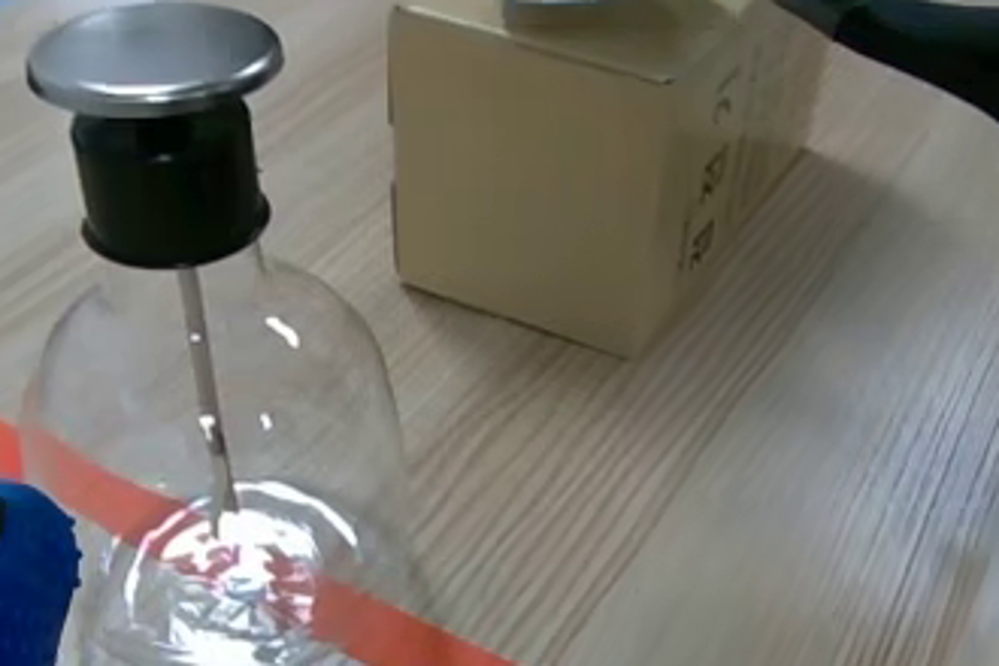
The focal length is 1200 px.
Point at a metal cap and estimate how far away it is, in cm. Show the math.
Location: (158, 59)
Opposite edges: (27, 70), (281, 50)
Size in the image = √((281 - 27)² + (70 - 50)²) = 255 px
Real size ≈ 4.8 cm
Depth = focal length · real size / size in the image = 1200 · 4.8 / 255 = 22.6 cm
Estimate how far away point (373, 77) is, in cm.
56.1
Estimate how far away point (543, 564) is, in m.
0.339
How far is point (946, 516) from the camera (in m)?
0.348
